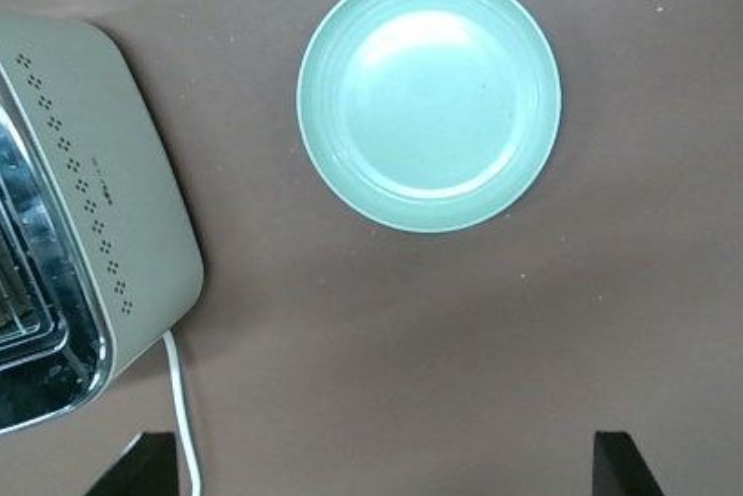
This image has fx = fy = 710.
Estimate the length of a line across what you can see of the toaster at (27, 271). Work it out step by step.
Physical size ≈ 24.5 cm
Edges: (12, 14), (36, 422)
Apparent size = √((36 - 12)² + (422 - 14)²) = 409 px
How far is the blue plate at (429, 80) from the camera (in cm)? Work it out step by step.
Physical size ≈ 19.7 cm
Edges: (304, 58), (552, 141)
Apparent size = √((552 - 304)² + (141 - 58)²) = 262 px
Distance from the camera = focal length · physical size / apparent size = 710 · 19.7 / 262 = 53.4 cm
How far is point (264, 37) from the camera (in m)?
0.55
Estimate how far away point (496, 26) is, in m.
0.53
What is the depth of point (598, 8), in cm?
53.9
